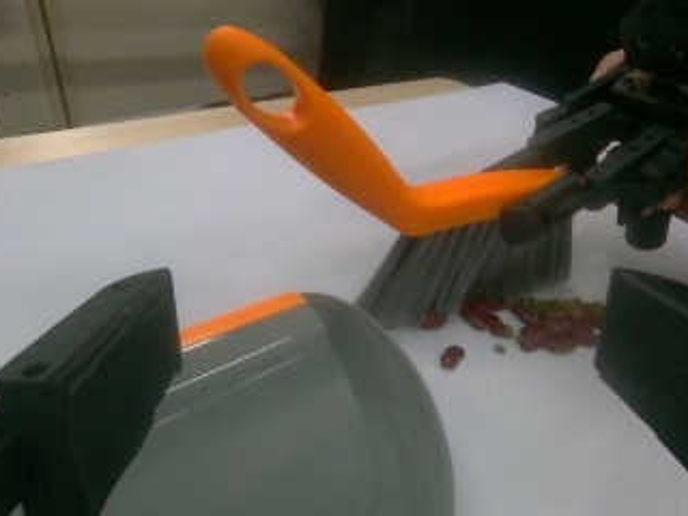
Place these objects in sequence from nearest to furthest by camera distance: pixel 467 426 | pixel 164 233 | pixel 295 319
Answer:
pixel 467 426, pixel 295 319, pixel 164 233

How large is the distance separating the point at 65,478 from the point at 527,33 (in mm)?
1188

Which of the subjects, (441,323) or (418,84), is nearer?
(441,323)

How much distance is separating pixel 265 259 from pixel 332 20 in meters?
1.45

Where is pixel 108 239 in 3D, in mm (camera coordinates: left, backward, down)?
(135, -265, -10)

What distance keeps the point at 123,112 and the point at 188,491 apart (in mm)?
1477

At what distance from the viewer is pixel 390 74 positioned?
1.53 m

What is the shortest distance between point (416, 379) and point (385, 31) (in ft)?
4.94

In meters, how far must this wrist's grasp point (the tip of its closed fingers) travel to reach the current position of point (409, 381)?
0.08

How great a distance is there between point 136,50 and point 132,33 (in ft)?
0.15

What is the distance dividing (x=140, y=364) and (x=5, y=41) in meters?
1.41

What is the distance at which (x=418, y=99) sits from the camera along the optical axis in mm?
557

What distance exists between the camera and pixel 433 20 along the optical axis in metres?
1.34

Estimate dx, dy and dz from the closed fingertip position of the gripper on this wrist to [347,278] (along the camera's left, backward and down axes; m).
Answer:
(0.007, -0.154, 0.005)

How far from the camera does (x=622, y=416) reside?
0.21m

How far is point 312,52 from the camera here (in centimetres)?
170.6

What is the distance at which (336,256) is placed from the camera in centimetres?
28.2

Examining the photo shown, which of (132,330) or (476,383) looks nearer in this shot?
(132,330)

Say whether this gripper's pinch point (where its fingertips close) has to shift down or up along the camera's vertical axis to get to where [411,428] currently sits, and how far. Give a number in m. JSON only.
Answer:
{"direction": "down", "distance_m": 0.057}

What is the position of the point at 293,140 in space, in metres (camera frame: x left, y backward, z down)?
(0.018, -0.167, -0.042)

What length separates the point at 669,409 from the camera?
7.6 cm

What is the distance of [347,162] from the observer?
17.6 cm

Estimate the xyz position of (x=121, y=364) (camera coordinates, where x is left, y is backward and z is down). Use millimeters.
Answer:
(31, -65, 15)

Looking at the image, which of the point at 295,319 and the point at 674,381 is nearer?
the point at 674,381

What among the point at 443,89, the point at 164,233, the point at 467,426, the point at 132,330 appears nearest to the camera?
the point at 132,330

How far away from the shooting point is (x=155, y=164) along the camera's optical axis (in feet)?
1.12

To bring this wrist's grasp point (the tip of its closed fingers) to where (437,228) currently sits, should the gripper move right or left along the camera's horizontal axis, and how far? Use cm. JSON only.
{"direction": "right", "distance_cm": 3.4}
